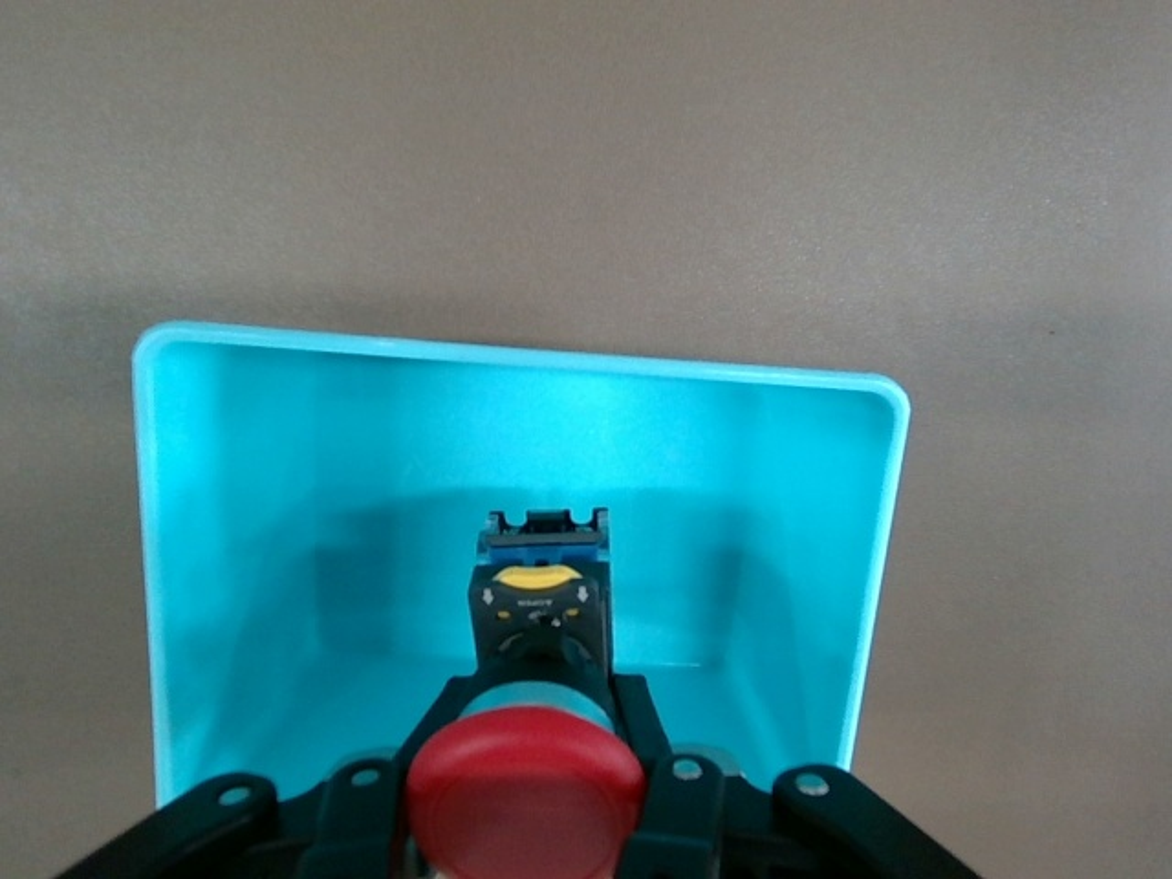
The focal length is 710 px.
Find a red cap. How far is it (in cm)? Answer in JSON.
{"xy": [526, 793], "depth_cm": 9.8}
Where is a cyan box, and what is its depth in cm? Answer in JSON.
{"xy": [237, 550], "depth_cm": 16.0}
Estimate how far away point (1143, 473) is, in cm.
21.4
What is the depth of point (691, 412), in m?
0.200
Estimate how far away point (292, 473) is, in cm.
18.6
